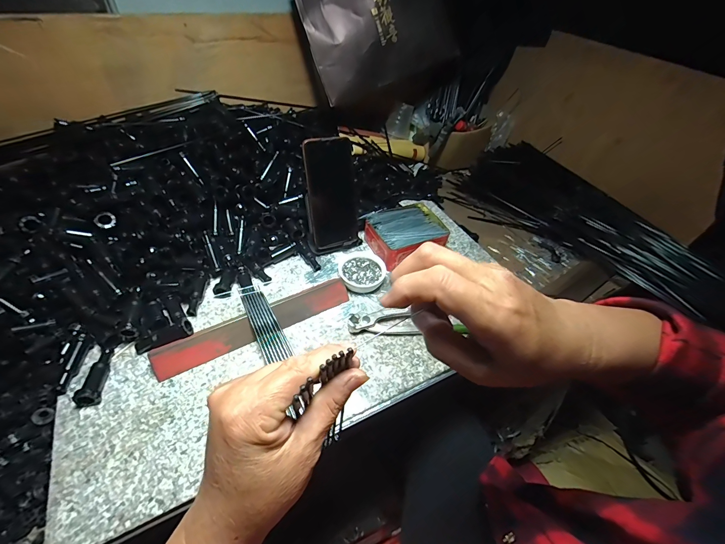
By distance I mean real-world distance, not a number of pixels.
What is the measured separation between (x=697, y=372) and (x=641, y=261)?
1.449 ft

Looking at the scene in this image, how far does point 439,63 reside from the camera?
2.314 feet

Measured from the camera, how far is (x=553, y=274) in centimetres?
60.7

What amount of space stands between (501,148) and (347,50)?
0.461 meters

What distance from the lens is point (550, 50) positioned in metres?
0.715

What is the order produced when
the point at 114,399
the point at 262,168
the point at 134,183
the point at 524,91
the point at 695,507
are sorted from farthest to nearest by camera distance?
the point at 524,91, the point at 262,168, the point at 134,183, the point at 114,399, the point at 695,507

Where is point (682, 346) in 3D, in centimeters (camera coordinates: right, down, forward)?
(21.5, 5.0, 22.0)

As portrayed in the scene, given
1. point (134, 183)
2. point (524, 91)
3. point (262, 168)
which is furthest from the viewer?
point (524, 91)

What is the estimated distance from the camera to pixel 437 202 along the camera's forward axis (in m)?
0.750

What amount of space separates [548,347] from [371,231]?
396 mm

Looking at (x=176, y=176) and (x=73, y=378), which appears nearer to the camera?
(x=73, y=378)

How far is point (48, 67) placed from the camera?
0.502 m

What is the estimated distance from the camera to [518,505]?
1.027 feet

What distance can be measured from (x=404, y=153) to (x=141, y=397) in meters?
0.684

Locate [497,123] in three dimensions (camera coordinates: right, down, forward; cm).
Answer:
(34.9, -38.4, 84.7)

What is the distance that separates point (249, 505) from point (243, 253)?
0.411m

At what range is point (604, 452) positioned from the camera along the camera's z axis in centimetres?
97.8

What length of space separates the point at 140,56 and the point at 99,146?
0.164 meters

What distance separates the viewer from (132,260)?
0.447 meters

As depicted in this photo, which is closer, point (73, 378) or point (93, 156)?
point (73, 378)

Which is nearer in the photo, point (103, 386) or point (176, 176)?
point (103, 386)

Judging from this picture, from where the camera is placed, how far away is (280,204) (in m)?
0.578

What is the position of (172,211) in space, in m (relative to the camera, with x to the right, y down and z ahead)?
(-0.293, -0.094, 0.506)
